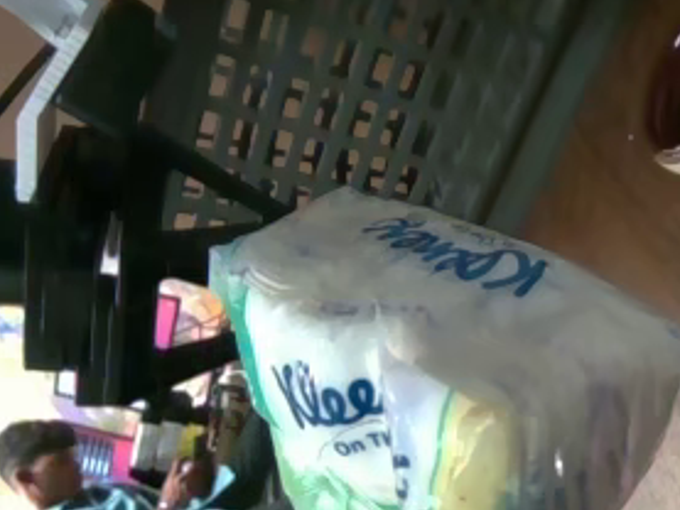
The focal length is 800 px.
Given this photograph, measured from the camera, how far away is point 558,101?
0.555 meters

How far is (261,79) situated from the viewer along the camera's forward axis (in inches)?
20.38

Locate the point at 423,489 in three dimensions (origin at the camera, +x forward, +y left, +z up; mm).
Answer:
(81, -9, -24)

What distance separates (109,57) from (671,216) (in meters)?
0.280

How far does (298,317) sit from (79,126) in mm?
276

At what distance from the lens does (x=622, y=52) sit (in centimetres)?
51.1

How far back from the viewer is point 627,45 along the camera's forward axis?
50.6cm

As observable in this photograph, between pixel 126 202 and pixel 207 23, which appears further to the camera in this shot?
pixel 207 23

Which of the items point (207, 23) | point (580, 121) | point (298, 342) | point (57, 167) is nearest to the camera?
point (298, 342)

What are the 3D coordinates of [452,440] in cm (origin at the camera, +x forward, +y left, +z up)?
(7.8, -1.1, -1.8)

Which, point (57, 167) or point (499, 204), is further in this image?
point (499, 204)

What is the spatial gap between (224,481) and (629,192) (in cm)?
174.3

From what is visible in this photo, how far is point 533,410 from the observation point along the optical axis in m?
0.076

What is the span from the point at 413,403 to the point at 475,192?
1.676 feet

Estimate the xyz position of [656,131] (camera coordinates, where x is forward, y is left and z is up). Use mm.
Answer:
(284, -118, 47)

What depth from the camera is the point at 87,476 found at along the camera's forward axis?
251.9 cm

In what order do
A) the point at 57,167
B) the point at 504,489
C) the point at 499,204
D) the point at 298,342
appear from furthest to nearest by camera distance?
the point at 499,204 → the point at 57,167 → the point at 298,342 → the point at 504,489

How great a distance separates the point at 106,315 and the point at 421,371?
0.227 metres

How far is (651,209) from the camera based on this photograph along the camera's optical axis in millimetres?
429

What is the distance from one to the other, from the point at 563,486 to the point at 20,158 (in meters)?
0.270

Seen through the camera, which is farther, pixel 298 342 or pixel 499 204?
pixel 499 204

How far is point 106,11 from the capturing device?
298mm

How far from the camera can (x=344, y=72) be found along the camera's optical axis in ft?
1.703
